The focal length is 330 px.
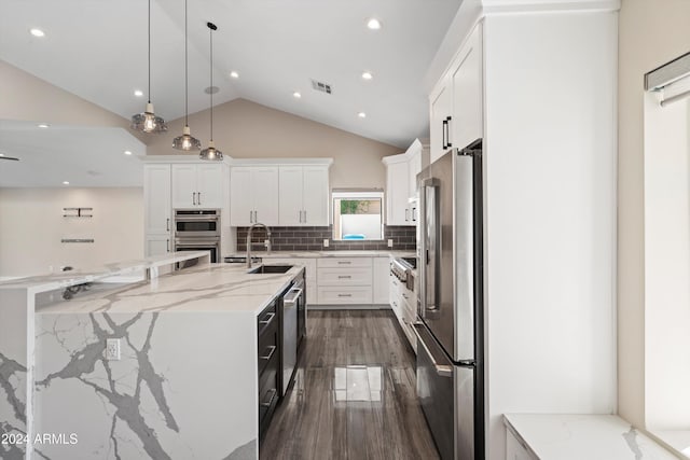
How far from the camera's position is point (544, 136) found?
4.74 ft

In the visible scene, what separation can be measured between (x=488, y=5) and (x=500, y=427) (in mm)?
1808

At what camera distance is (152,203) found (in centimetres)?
509

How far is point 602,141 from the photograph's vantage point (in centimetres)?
143

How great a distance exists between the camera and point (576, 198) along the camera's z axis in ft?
4.73

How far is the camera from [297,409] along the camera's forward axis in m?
2.36

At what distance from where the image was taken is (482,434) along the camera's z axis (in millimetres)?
1510

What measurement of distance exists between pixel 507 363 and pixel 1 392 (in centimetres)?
233

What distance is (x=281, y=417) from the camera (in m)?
2.26

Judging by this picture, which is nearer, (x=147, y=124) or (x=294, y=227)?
(x=147, y=124)

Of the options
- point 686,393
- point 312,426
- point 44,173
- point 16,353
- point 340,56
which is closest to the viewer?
point 686,393

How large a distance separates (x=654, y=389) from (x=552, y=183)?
887mm

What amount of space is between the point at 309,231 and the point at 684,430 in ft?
16.2

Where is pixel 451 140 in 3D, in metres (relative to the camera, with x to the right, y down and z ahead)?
(0.60, -0.51, 1.88)

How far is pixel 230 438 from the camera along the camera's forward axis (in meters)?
1.67

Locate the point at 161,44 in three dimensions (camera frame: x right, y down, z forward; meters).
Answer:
(-2.18, -2.19, 3.94)

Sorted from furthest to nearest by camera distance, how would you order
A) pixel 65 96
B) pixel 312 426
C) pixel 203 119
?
1. pixel 203 119
2. pixel 65 96
3. pixel 312 426

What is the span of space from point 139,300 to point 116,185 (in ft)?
24.3

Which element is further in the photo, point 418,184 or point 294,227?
point 294,227

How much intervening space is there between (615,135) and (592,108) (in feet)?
0.49

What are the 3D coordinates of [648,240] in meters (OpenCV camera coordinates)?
(1.17, 0.04, 1.29)

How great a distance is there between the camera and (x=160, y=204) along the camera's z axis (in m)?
5.10
